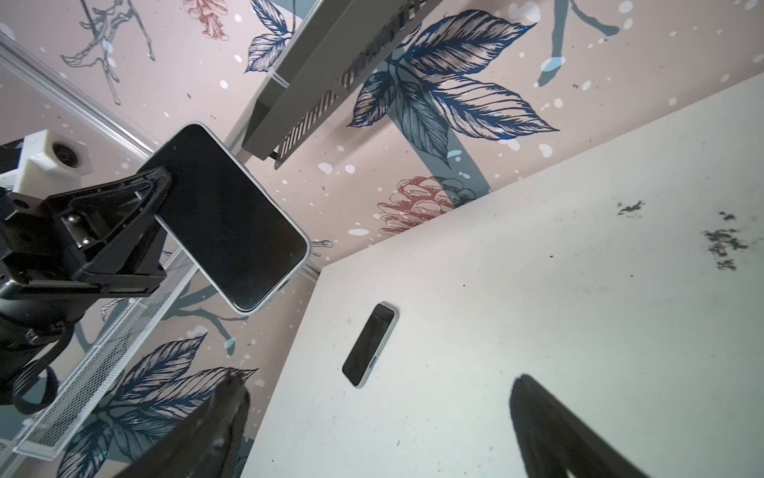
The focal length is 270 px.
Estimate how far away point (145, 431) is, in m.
0.56
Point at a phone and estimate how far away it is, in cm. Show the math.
Pixel: (248, 246)
Edges: (158, 149), (282, 285)
Span in the image = sqrt((282 - 158)^2 + (285 - 149)^2) = 184 px
Physical span: about 14.9 cm
Depth = focal length * physical span / span in the image = 270 * 14.9 / 184 = 21.9 cm
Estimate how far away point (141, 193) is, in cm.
21.4
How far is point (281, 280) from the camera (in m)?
0.20
